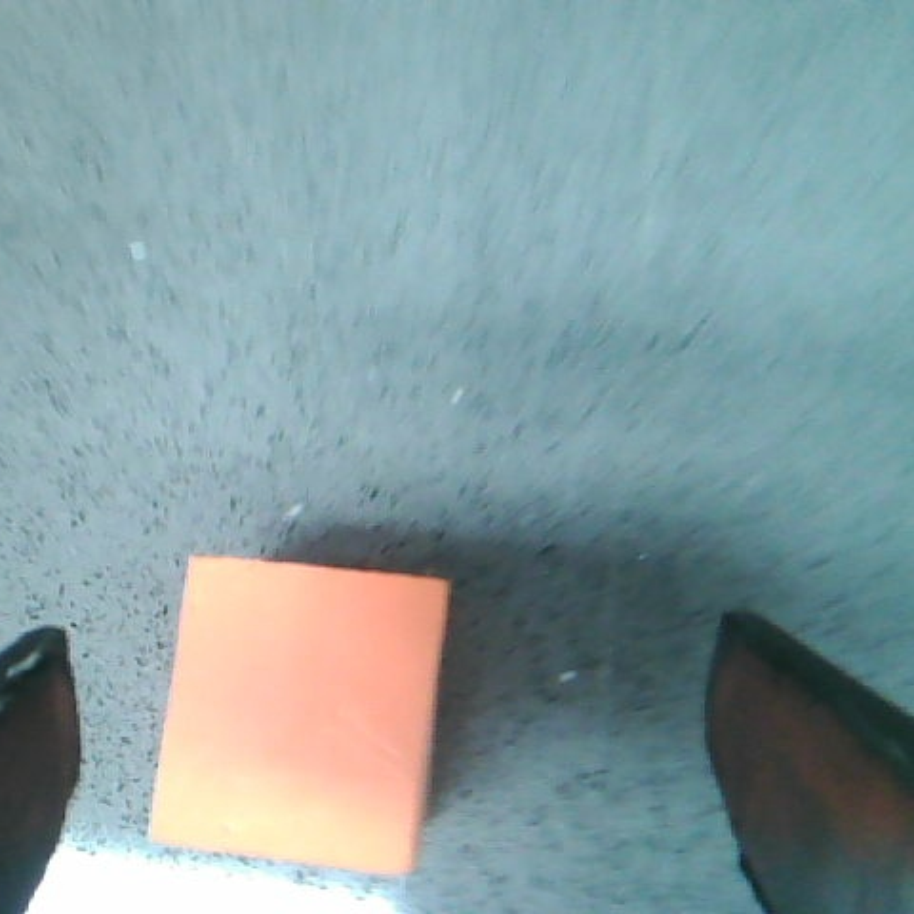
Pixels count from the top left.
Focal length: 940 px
Suppose a fan blew on the orange cube at pixel (305, 675) from the side that faces the centre of the picture. Which way would it get pushed, right or left? Format: JSON
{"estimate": "left"}
Which side of the orange cube at pixel (305, 675) do I nudge, right or left, so it ends up farther from the middle of the image? Format: JSON
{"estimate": "right"}
